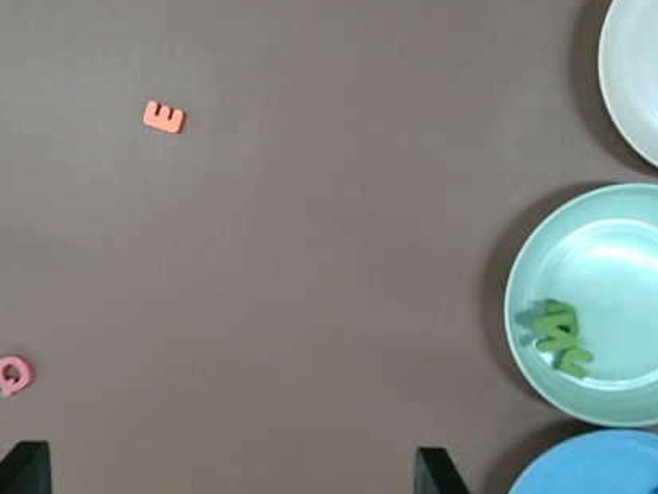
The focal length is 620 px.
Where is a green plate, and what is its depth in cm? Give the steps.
Pixel: (647, 271)
Endpoints: (632, 184), (632, 426)
Apparent size = 426 - 184 = 242 px
Physical size ≈ 19.8 cm
Distance from the camera = focal length · physical size / apparent size = 620 · 19.8 / 242 = 50.7 cm
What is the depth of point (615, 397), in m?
0.511
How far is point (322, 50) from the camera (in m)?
0.514
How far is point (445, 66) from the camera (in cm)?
50.8
